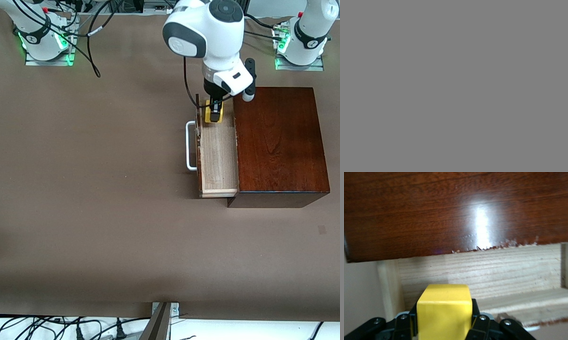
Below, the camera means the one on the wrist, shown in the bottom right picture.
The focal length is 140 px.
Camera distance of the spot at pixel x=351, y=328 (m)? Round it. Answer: 0.23 m
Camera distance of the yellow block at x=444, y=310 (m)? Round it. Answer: 0.12 m
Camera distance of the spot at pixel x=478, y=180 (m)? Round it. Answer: 0.14 m
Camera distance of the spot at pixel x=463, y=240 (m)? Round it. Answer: 0.14 m
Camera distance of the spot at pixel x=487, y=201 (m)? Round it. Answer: 0.14 m
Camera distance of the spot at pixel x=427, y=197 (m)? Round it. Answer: 0.14 m
